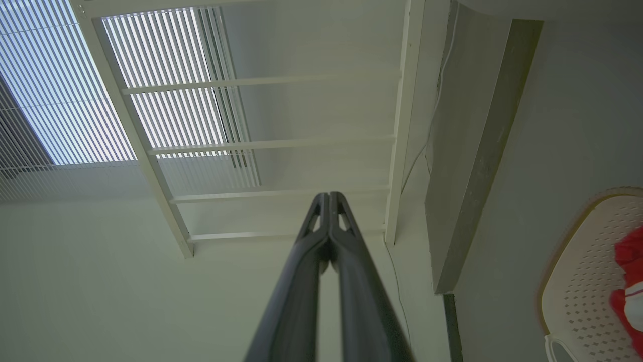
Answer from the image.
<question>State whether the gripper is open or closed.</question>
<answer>The gripper is closed, with its fingertips together.</answer>
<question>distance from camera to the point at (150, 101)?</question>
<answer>Roughly 85.0 centimetres from the viewpoint.</answer>
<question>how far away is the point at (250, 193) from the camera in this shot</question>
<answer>89.3 centimetres or so.</answer>
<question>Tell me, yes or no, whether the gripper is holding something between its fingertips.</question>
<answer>No, nothing is held.</answer>
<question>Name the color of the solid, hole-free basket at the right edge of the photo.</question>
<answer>The basket isn't hole-free; it has many small holes in it, and it is cream or off-white.</answer>
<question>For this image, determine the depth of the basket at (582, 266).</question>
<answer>Its depth is about 35.7 centimetres.</answer>
